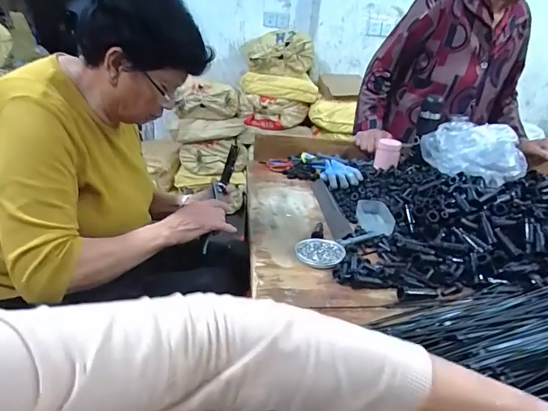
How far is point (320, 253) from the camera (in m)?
0.745
